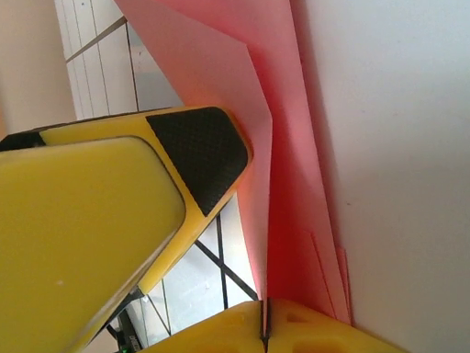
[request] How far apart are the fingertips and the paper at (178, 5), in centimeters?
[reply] Something like 8.5cm.
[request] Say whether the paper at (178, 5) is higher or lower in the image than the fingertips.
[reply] In the image, the paper at (178, 5) appears higher than the fingertips.
